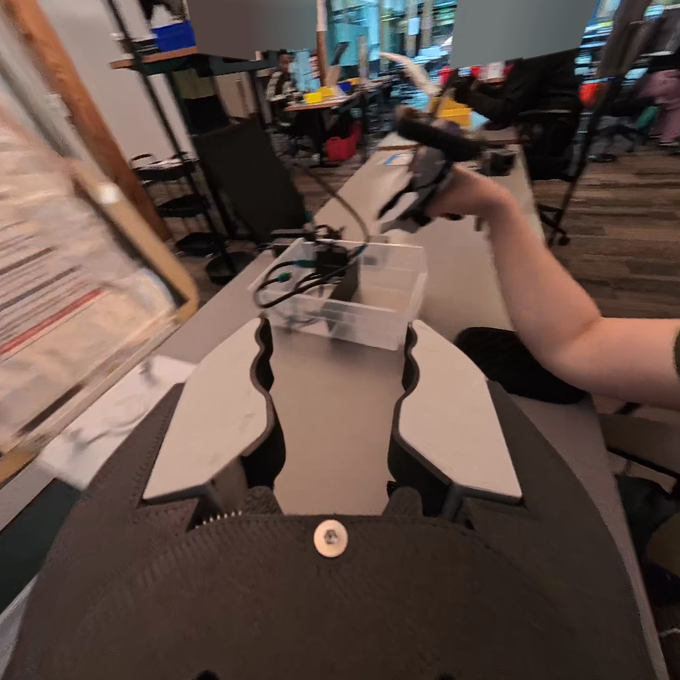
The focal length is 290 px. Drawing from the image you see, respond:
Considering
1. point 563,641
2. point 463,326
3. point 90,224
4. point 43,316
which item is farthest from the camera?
point 463,326

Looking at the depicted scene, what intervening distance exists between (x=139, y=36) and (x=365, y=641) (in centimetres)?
654.6

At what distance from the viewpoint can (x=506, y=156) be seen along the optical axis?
1.21 metres

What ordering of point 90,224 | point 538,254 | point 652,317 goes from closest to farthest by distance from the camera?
point 90,224
point 538,254
point 652,317

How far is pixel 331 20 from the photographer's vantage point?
194.98 inches

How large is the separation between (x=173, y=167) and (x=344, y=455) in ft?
7.69

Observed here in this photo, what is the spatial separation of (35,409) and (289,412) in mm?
282

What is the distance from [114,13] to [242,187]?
1.20 meters

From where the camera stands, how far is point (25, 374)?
0.29 meters

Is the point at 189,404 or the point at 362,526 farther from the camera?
the point at 189,404

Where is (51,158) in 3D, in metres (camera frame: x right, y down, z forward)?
(-0.326, -0.205, 0.322)

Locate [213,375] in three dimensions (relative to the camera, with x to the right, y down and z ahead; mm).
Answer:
(-41, 12, 92)

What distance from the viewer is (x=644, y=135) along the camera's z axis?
10.972ft

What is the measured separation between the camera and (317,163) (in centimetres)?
432.1

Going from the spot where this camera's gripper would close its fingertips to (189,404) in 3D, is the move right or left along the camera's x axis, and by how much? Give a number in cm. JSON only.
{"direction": "left", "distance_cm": 4.3}

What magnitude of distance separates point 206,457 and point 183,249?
9.175ft

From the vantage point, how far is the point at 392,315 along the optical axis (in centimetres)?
44.7

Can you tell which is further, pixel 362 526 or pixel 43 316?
pixel 43 316

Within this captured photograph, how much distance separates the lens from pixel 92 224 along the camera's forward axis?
13.87 inches

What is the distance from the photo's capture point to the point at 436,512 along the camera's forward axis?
0.07 meters

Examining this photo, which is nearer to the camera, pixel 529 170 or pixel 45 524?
pixel 45 524

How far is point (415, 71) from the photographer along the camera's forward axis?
172.2 cm

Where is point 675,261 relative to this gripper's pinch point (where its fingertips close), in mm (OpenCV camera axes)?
(2047, -472, 1598)

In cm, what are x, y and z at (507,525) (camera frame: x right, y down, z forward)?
(3.2, 3.6, 5.5)

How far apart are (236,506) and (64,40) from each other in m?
5.80

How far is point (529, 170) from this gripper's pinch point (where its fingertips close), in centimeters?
224.5

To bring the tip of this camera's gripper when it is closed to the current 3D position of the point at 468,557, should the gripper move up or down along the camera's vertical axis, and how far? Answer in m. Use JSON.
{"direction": "down", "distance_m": 0.045}
